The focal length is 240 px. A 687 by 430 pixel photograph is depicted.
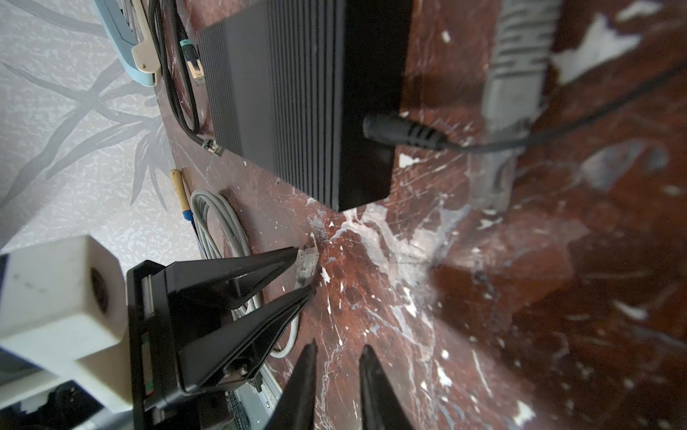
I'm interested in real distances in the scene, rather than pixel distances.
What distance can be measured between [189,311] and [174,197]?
0.608 meters

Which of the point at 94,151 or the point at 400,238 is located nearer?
the point at 400,238

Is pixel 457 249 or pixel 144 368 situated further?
pixel 144 368

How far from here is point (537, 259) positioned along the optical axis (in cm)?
6.7

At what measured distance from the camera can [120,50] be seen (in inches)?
14.88

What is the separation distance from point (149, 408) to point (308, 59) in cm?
16.5

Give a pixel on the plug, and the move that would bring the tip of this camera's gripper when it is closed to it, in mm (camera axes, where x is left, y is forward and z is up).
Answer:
(307, 264), offset (18, 69, 20)

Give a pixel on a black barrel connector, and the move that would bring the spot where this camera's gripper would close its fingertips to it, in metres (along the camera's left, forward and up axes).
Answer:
(402, 133), offset (-0.020, -0.025, 0.073)

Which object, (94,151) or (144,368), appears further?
(94,151)

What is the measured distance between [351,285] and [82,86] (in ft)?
2.405

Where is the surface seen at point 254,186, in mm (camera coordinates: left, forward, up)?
(72, 217, 25)

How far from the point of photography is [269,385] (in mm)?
377

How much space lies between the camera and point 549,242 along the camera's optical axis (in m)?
0.064

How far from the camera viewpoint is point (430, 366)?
10.8 cm

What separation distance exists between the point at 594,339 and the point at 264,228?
21.1cm

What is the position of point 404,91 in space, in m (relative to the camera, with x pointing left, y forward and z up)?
(-0.024, 0.085, 0.041)

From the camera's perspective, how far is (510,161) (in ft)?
0.185

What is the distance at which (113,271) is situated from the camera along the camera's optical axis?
101mm

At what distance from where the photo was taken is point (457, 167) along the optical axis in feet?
0.255
